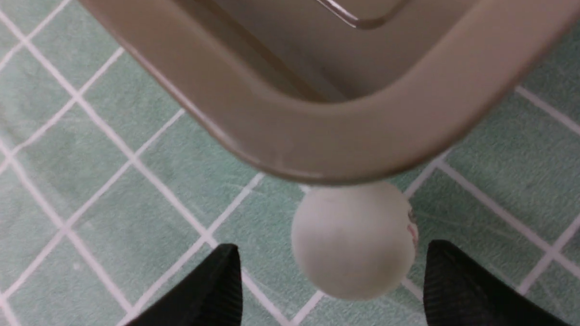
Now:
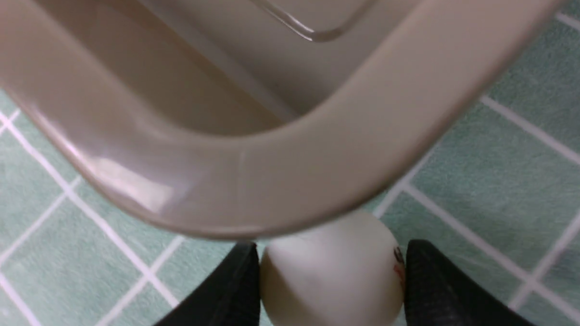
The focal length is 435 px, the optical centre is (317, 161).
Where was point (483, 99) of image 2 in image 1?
[517, 86]
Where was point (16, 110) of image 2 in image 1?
[83, 86]
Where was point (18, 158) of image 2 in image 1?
[86, 130]
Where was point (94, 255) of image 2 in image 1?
[157, 217]
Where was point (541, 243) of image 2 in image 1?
[561, 217]
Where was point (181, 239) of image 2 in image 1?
[235, 205]
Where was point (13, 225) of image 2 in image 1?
[82, 189]
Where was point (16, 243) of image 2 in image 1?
[85, 205]
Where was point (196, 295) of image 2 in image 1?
on the gripper
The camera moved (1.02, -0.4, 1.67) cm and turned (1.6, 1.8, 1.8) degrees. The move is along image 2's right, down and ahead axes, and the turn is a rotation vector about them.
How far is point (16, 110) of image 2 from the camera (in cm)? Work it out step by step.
Same point in image 1: (83, 86)
Lens distortion: small
Corrected for the turn = (83, 86) rotated by (-1.6, -1.8, -1.8) degrees = (64, 105)
Shift in x = 64 − 16 = 48 px
Pixels from centre = 64 − 317 = -253 px
Depth = (focal length × move right − pixels from centre × move ahead) / shift = (435 × 1.02 − (-253) × 1.67) / 48 = (443.7 − (-422.51)) / 48 = 866.21 / 48 = 18.0 cm
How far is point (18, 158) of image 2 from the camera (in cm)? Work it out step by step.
Same point in image 1: (86, 130)
Lens distortion: small
Corrected for the turn = (86, 130) rotated by (-1.6, -1.8, -1.8) degrees = (68, 149)
Shift in x = 68 − 18 = 50 px
Pixels from centre = 68 − 317 = -249 px
Depth = (focal length × move right − pixels from centre × move ahead) / shift = (435 × 1.02 − (-249) × 1.67) / 50 = (443.7 − (-415.83)) / 50 = 859.53 / 50 = 17.2 cm
